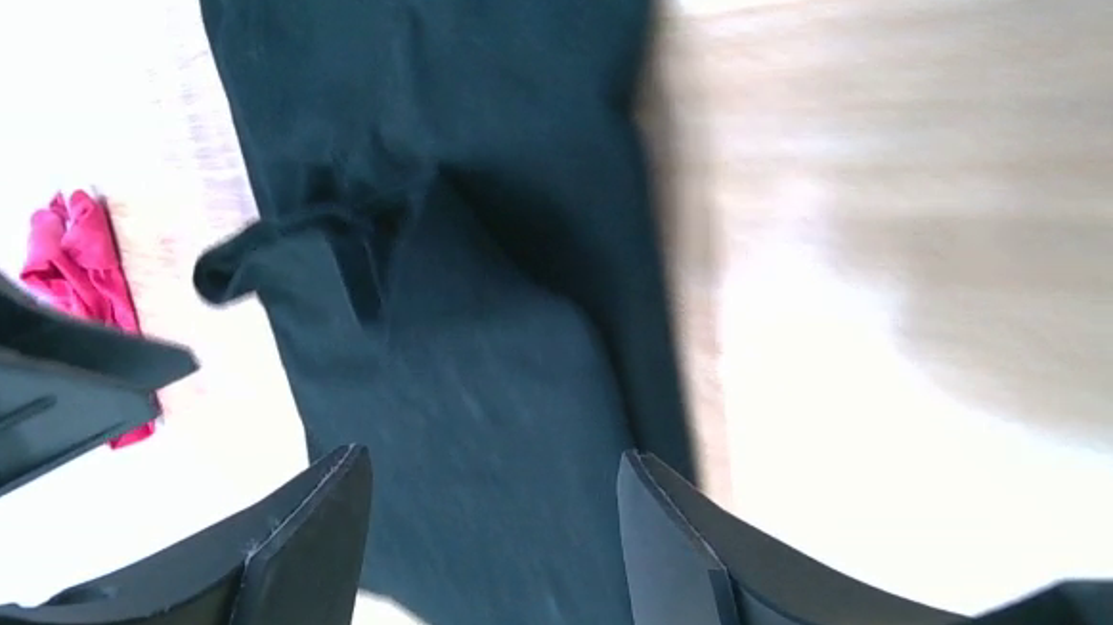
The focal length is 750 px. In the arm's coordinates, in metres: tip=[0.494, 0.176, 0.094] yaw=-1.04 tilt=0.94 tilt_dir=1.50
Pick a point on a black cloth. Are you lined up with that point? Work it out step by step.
Black cloth: at (465, 48)
Spot straight below the gripper: (713, 365)
Gap right in the picture ≈ -0.087 m
Gap up in the picture ≈ 0.077 m
Picture right, in the arm's axes = (cos(yaw), sin(yaw)) = (cos(-1.04), sin(-1.04)) = (0.506, -0.862)
Picture up, in the arm's axes = (-sin(yaw), cos(yaw)) = (0.862, 0.506)
Move = gap right · picture right + gap up · picture up = -0.087 · (0.506, -0.862) + 0.077 · (0.862, 0.506) = (0.022, 0.114) m
Goal = tip + move = (0.494, 0.176) + (0.022, 0.114) = (0.516, 0.290) m
Length of the move = √(0.022² + 0.114²) = 0.116 m
Lined up (within 0.02 m)? 0.116 ≥ 0.02, so no
